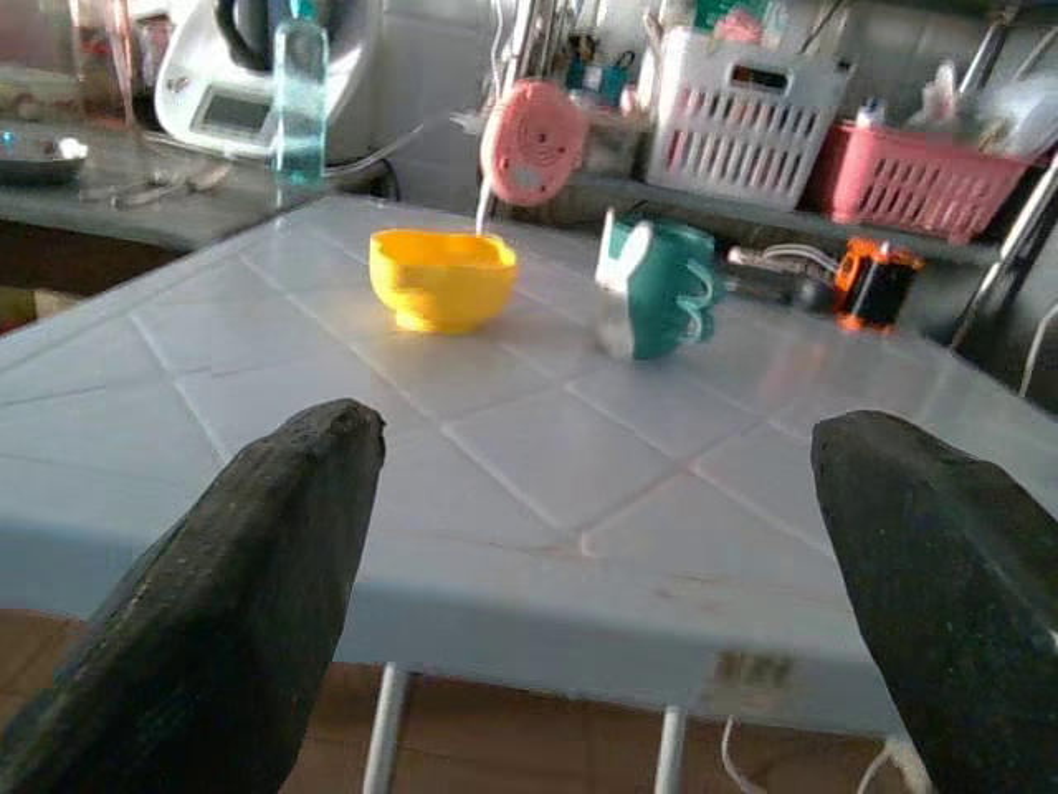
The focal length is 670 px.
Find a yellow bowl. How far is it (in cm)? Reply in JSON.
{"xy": [447, 282], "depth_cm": 44.5}
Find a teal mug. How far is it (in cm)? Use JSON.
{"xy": [658, 282], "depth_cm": 47.2}
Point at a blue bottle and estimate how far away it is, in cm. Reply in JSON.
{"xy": [300, 157], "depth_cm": 92.3}
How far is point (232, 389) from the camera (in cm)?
35.6
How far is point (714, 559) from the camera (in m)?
0.298
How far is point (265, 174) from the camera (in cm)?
94.2
